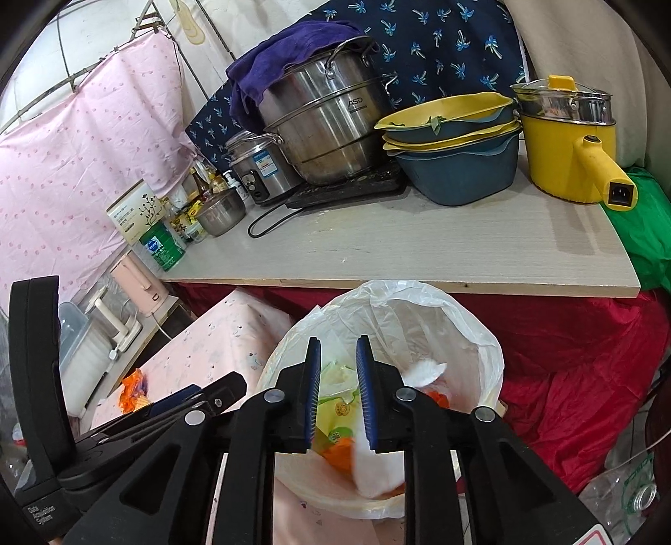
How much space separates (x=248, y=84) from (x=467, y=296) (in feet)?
1.560

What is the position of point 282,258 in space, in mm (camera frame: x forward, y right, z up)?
(469, -100, 44)

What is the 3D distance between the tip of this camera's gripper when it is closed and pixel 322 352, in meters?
0.230

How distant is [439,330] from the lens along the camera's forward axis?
0.919ft

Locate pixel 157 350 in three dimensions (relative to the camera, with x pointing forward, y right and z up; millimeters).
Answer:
(715, -616, -236)

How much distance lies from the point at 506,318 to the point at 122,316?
1157 millimetres

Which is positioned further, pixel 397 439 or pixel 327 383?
pixel 327 383

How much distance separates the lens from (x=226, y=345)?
390mm

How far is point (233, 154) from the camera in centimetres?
70.1

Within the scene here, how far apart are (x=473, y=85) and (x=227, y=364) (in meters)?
0.767

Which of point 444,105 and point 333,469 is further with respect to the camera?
point 444,105

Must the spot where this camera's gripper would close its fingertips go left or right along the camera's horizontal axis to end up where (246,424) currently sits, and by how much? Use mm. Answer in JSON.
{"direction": "left", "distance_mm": 28}

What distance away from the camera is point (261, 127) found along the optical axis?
0.508 meters

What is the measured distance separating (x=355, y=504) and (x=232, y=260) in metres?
0.564

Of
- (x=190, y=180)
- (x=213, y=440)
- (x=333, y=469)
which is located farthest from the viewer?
(x=190, y=180)

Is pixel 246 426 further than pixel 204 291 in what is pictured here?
No

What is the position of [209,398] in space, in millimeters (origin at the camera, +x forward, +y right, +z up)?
(121, -70, -64)

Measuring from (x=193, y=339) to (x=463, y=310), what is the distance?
18.94 inches

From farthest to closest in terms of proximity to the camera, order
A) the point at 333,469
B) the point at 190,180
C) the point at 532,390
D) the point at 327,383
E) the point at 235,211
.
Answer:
the point at 190,180 > the point at 235,211 > the point at 532,390 > the point at 327,383 > the point at 333,469

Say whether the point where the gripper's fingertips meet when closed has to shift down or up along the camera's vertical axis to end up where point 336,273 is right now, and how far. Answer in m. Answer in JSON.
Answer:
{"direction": "up", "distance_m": 0.047}

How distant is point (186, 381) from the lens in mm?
372

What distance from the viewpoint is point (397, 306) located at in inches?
11.57

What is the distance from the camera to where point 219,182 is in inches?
41.53

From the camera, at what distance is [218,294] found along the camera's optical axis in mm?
897

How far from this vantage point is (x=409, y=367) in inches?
14.35

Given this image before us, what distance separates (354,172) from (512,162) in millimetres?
307

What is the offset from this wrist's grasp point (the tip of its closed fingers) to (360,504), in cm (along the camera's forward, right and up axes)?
(1.5, 1.7, -13.4)
